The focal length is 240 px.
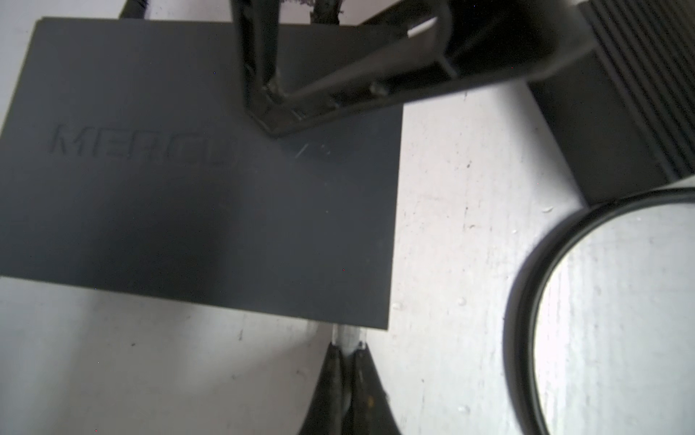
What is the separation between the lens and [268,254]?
87 millimetres

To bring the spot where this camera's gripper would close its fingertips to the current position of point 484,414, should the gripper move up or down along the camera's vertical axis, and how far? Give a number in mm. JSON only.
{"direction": "down", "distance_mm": 19}

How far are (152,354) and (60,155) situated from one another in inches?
3.36

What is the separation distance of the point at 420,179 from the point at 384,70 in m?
0.06

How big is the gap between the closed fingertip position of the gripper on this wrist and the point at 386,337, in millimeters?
18

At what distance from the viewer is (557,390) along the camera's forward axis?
0.09m

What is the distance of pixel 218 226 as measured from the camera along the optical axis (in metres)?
0.09

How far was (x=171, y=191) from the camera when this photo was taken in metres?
0.10

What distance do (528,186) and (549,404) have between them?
0.08 m

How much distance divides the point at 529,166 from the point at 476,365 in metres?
0.08

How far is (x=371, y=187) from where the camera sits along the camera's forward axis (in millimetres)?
87

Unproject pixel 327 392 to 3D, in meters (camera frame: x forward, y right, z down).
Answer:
(0.069, -0.005, 0.048)

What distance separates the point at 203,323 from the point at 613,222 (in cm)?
17.3

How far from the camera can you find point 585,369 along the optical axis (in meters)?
0.09

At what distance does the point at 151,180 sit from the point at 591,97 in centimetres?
16.7

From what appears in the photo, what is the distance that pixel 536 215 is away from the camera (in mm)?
101

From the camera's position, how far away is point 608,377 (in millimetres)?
90

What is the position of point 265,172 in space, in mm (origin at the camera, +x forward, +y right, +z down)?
(93, -31, -14)

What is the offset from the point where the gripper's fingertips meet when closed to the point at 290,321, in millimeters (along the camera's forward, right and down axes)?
(6, -22, -9)

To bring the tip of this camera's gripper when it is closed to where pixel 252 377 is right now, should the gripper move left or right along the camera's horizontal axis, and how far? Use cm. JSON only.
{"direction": "left", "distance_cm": 3.7}

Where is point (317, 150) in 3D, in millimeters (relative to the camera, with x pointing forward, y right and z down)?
(92, -11, -22)

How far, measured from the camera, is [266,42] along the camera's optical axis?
0.07 metres
